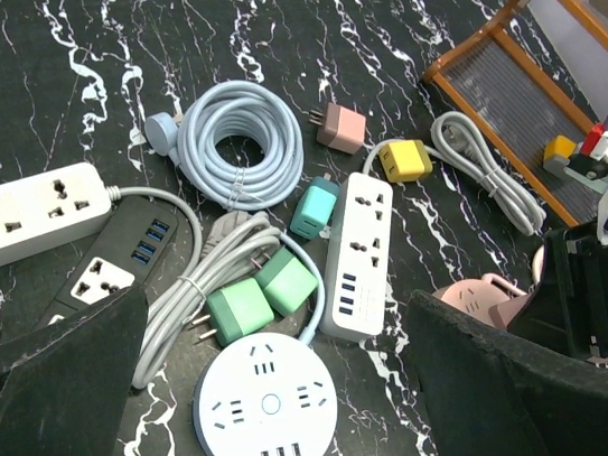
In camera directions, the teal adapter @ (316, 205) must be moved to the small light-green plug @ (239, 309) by 65 millimetres to the left, 86 millimetres down and 45 millimetres back.
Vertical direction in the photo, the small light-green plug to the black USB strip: up.
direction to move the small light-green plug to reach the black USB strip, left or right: left
